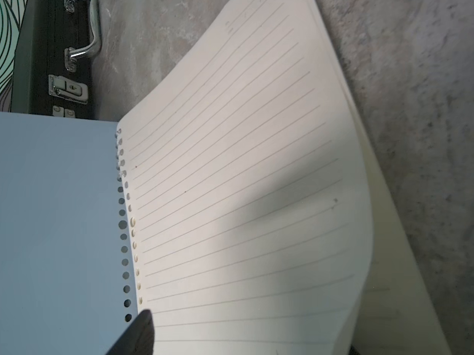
the top page at (243, 211) target offset from the jaw tips ... Right by 0.3 inches, up by 0.6 inches, forward by 1.9 inches
